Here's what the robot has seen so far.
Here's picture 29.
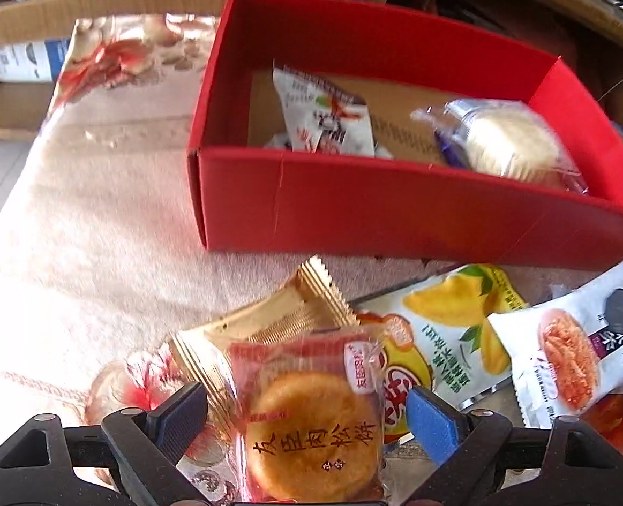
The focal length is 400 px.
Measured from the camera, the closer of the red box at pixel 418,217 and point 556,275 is the red box at pixel 418,217.
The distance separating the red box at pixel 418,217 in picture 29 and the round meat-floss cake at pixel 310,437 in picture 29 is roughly 10.8 centimetres.
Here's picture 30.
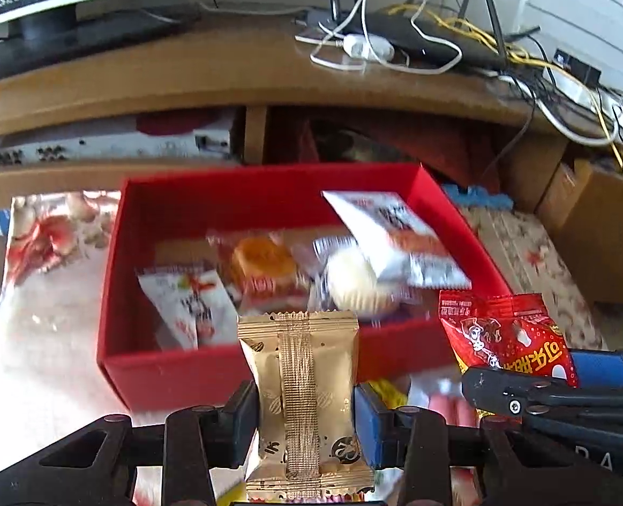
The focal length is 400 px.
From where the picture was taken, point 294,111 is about 44.9 centimetres away.
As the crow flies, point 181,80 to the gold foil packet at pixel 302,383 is 32.1 centimetres.
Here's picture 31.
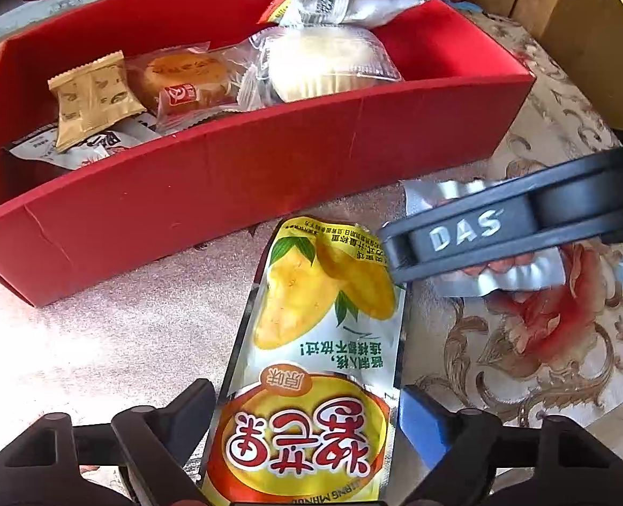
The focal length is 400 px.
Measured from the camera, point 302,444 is 12.7 centimetres away.
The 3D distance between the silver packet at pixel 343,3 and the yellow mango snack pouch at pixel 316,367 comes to 17.9 centimetres.
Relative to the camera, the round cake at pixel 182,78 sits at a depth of 20.5 centimetres.
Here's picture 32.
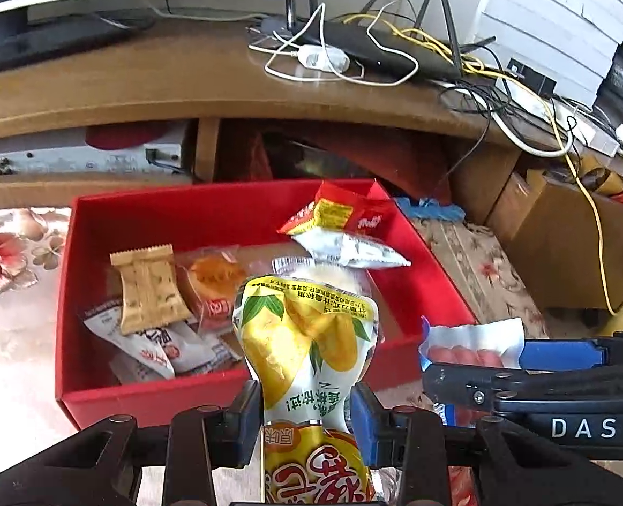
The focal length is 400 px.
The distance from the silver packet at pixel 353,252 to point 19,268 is 30.4 centimetres.
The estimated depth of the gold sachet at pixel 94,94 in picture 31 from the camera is 18.5 centimetres.
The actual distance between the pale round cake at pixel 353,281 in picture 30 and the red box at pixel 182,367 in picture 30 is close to 13.2 centimetres.
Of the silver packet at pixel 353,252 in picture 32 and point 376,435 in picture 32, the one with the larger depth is the silver packet at pixel 353,252 in picture 32.
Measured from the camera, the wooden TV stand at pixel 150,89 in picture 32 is 32.8 centimetres away.
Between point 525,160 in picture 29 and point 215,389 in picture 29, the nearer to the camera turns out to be point 215,389 in picture 29.
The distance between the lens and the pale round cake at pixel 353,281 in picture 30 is 28.0 centimetres.
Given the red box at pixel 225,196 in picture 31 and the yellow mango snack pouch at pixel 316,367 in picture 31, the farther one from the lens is the red box.
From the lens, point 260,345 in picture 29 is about 14.1 centimetres away.
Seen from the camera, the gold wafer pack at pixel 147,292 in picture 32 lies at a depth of 26.6 centimetres.
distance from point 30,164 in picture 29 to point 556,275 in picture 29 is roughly 35.5 centimetres
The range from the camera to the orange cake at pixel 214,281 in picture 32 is 29.8 centimetres.
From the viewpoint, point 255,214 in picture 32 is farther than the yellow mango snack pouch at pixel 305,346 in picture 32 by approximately 20.4 centimetres.
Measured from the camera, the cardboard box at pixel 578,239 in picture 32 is 50.6 centimetres away.
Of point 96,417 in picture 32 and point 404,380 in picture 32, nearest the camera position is point 96,417 in picture 32.
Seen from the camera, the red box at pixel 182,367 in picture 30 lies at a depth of 20.9 centimetres.
